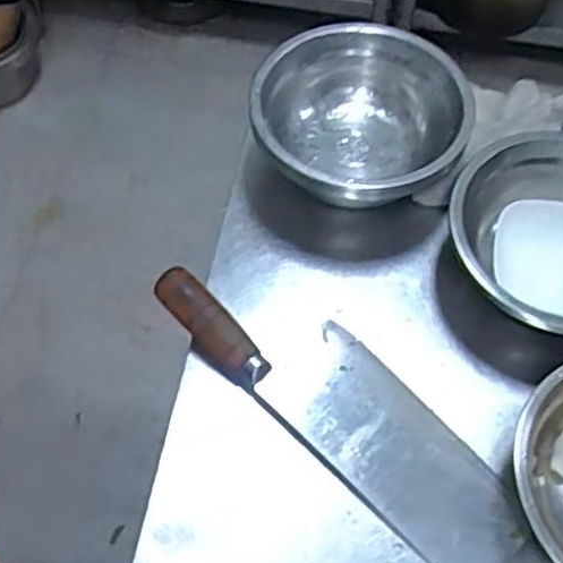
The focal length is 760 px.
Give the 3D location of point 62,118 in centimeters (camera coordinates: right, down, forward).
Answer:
(-50.6, -37.7, 176.9)

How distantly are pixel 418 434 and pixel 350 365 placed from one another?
7.0 cm

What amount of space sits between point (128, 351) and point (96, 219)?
36.2 cm

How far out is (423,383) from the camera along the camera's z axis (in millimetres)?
566

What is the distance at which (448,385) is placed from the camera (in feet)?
1.861

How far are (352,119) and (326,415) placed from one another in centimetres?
27.4

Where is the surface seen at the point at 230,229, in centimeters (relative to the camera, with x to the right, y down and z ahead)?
(-4.2, -4.3, 62.8)

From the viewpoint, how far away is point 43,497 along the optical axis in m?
1.313

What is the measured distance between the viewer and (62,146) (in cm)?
174.8

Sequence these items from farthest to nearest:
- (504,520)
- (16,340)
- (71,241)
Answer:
1. (71,241)
2. (16,340)
3. (504,520)

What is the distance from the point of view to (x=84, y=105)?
1774 millimetres

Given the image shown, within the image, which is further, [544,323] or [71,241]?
[71,241]

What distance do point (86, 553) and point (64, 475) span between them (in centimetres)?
14.2

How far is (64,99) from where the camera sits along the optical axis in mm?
1785

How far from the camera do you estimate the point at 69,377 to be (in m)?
1.403

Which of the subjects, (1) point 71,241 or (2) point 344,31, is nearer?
(2) point 344,31

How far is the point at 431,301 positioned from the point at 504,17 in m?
1.283

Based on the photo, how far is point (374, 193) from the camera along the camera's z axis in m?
0.586

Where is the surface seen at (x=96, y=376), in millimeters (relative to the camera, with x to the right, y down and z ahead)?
(-346, 178, 1413)

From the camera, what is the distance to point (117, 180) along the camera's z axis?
171.6 cm

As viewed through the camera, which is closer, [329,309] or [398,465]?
[398,465]

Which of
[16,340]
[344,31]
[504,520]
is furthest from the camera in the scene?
[16,340]

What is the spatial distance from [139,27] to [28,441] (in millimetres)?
1079
